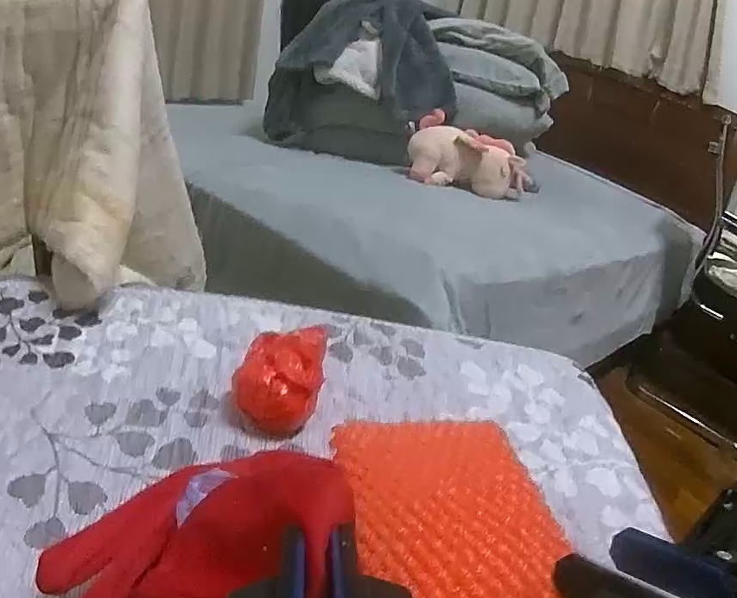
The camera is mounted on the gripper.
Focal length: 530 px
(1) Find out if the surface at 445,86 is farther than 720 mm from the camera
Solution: Yes
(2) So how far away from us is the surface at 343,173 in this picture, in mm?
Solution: 1188 mm
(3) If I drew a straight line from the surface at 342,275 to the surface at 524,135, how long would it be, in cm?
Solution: 94.7 cm
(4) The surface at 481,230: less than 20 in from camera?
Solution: No
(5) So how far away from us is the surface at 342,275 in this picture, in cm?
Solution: 75.3 cm
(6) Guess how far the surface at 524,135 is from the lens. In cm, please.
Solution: 143.4 cm
